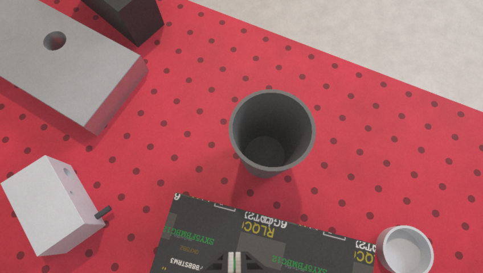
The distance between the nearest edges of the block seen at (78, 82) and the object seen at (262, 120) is 5.3 inches.
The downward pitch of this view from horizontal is 72 degrees.
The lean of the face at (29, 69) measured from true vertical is 90 degrees.
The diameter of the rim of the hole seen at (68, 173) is 0.6 inches.
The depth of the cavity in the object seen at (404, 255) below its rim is 0.6 inches.
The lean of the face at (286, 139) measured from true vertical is 7 degrees.
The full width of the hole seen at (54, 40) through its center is 1.0 inches.
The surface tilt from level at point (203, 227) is 0 degrees.
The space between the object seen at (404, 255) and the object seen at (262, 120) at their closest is 4.2 inches.
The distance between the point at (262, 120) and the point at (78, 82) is 7.6 inches.
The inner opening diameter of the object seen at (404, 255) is 1.6 inches.
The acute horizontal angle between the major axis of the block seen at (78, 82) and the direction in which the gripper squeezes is 31 degrees.
